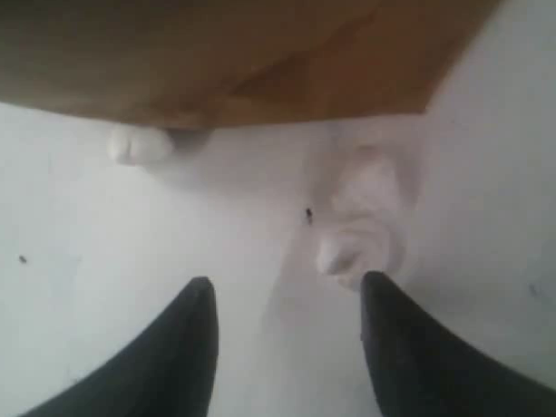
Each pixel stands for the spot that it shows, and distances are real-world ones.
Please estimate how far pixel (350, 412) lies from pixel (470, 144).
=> 9.2 cm
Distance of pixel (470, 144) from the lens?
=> 14.5 cm
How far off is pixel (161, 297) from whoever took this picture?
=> 15.6 cm
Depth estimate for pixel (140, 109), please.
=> 11.2 cm
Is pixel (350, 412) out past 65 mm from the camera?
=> yep
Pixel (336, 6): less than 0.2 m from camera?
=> yep
